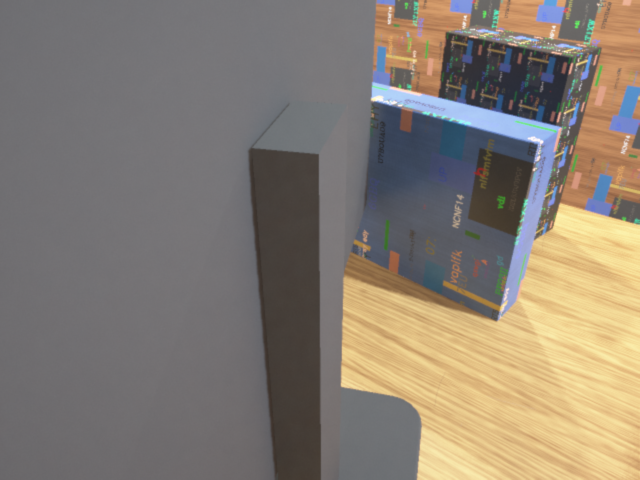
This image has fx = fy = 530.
[request] Out of point (314,327) and the box at (454,196), which is closer in? Reply in plain English.
[reply] Point (314,327) and the box at (454,196) differ in depth, and the closer of them is point (314,327).
[request] What's the range from the camera to point (503,183)? Reply in plain English.
[reply] The photo places point (503,183) at a depth of 46.2 centimetres.
[request] what is distance of point (293,406) to the camera
Reply in plain English.
[reply] The distance from the camera to point (293,406) comes out to 26.4 centimetres.
[request] Is point (251,239) or is point (370,258) the farther one from the camera? Reply in plain English.
[reply] Comparing point (251,239) with point (370,258), the object at greater depth is point (370,258).
[request] What distance is point (539,101) from the camera at? Reply in plain English.
[reply] Looking through the camera, point (539,101) is about 56.7 centimetres away.
[request] Please estimate how far the box at (454,196) lies from point (561,22). Reply in plain English.
[reply] The 3D distance between the box at (454,196) and point (561,22) comes to 63.5 centimetres.
[request] Depth estimate for point (561,22), please. Reply in plain English.
[reply] Point (561,22) has a depth from the camera of 94.3 centimetres.
